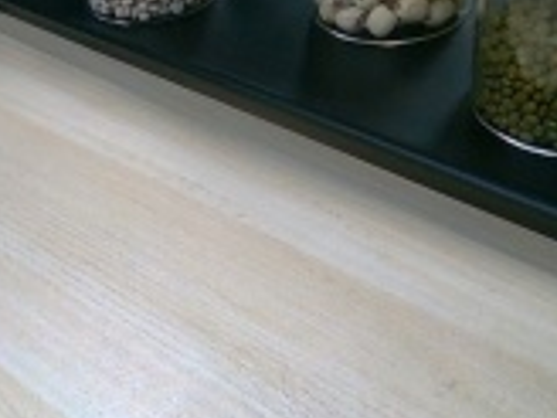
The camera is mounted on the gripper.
A string stretched from the surface at (8, 293) to the surface at (140, 59) would measure 125 mm.
A string stretched from the surface at (402, 361) to the surface at (157, 161) would measure 125 mm.
A string stretched from the surface at (90, 212) to the surface at (439, 416) would measure 139 mm.
